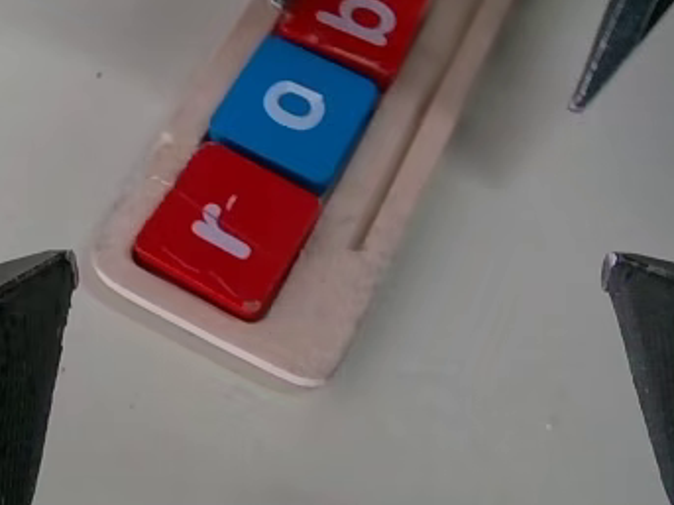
what depth is the spot at pixel x=207, y=162 at
[cm] Number only. 17.1
I'm wondering how far the spot at pixel x=409, y=321 is from the spot at pixel x=403, y=18. [cm] Number only. 7.7
Tell me the distance between the camera and the spot at pixel x=18, y=146. [cm] Number only. 17.7
Find the depth of the spot at pixel x=484, y=504. [cm] Number only. 16.1
